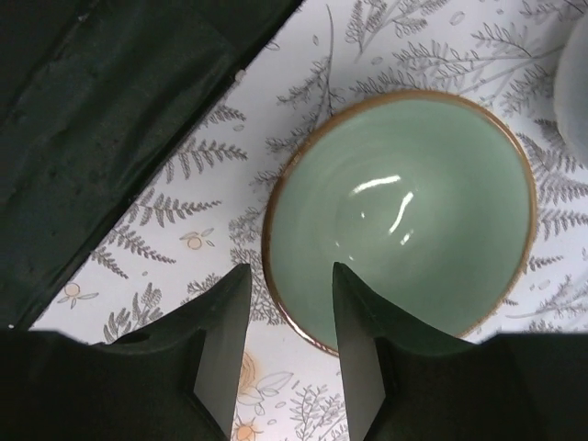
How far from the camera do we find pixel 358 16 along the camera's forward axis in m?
0.18

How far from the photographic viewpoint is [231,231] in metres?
0.20

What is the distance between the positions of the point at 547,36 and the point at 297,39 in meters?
0.14

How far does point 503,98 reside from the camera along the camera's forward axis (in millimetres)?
203

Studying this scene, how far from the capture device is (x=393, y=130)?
0.16 meters

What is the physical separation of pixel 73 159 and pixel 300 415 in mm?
216

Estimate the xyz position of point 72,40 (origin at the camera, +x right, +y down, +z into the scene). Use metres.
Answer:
(-0.102, -0.085, 0.164)

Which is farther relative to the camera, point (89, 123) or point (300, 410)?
point (300, 410)

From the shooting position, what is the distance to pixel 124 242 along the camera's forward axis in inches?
7.73

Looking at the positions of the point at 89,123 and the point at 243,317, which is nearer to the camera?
the point at 243,317

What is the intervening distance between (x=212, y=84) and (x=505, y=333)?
0.582 ft

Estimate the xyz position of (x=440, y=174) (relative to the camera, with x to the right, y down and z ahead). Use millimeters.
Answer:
(71, -25, 175)

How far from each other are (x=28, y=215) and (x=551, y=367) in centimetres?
22.4

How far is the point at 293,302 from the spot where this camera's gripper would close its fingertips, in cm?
1.6

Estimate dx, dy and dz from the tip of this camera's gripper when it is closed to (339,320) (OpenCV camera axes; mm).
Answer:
(17, 14, -26)

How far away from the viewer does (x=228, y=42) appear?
17.5 centimetres

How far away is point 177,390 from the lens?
0.06 meters

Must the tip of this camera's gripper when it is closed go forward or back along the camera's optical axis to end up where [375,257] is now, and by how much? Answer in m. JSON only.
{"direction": "forward", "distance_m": 0.045}

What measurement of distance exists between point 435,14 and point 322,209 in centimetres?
11.7

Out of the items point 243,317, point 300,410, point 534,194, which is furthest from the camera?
point 300,410

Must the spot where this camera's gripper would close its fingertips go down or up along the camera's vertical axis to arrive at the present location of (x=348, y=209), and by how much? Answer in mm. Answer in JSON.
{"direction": "up", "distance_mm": 27}

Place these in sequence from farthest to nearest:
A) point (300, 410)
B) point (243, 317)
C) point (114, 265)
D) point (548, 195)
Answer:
point (300, 410)
point (548, 195)
point (114, 265)
point (243, 317)

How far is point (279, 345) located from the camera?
23.1 centimetres

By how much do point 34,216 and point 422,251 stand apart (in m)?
0.20

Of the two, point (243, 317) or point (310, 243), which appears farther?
point (310, 243)

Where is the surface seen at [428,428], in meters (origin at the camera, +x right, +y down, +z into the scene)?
(0.019, 0.029, 0.051)

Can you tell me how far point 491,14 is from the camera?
18.8cm
